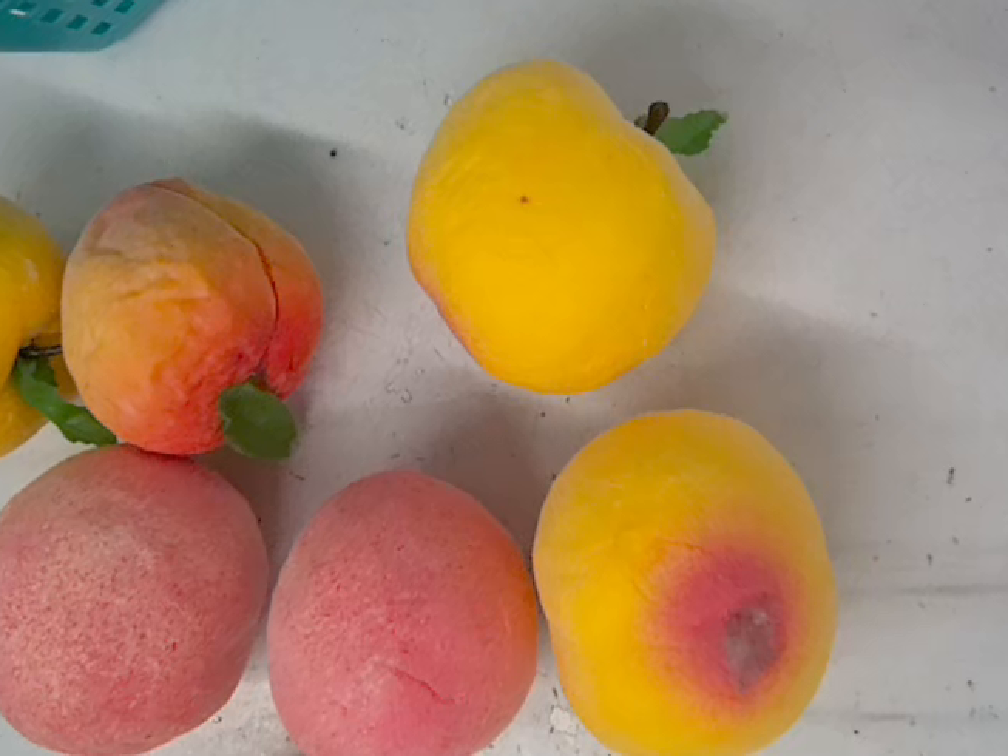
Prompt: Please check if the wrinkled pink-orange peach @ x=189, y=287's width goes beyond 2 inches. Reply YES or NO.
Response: YES

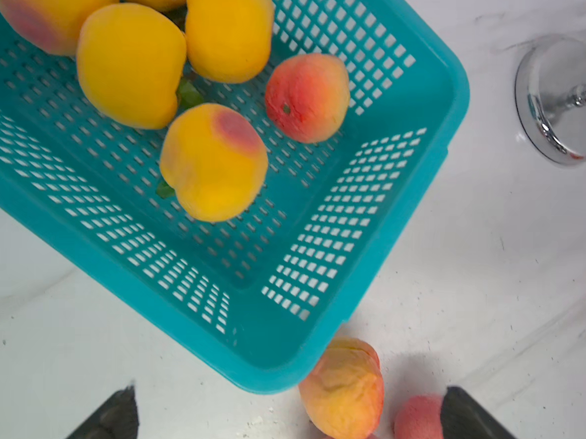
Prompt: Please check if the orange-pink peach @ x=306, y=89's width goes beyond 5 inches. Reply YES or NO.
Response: NO

